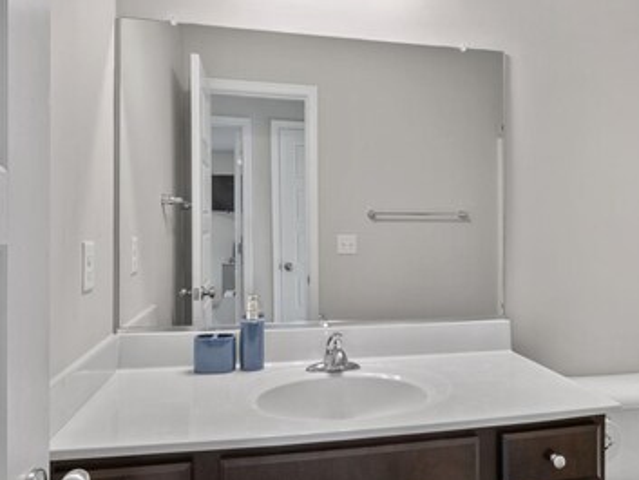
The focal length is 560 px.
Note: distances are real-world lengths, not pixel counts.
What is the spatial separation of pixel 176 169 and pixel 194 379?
23.3 inches

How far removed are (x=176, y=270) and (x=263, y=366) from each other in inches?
14.8

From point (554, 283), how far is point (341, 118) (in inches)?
35.9

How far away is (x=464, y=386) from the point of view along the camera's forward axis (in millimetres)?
1401

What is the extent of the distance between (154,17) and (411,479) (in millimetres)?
1398

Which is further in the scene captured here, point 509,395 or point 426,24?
point 426,24

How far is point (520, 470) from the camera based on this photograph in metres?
1.19

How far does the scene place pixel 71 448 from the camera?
1.06 metres

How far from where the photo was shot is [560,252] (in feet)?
6.02

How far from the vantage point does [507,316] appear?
1.80 m

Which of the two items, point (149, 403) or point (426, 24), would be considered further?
point (426, 24)

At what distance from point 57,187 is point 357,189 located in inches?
33.8

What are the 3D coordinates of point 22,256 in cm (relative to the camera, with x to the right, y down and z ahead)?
(-34, 2, 69)

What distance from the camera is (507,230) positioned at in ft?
5.91

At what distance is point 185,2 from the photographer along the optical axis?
5.40ft

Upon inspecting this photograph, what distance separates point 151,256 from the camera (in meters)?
1.65

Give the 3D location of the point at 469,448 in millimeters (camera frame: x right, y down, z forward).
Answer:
(325, 445, 1178)

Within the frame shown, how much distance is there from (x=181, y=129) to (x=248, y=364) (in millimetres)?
697

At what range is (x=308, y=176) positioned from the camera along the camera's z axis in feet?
5.60

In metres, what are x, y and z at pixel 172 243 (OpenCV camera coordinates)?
(-0.42, 0.01, 1.66)
